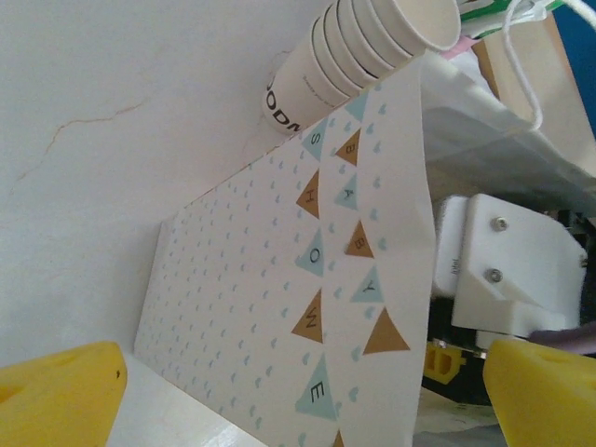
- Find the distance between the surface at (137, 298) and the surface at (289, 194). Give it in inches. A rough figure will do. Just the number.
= 8
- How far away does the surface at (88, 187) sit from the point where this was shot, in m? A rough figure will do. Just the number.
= 0.29
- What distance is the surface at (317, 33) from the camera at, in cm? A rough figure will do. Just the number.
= 30
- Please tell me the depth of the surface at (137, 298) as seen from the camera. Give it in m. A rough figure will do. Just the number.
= 0.29
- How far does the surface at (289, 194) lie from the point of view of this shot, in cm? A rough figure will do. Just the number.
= 15
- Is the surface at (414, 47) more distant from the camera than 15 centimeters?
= yes
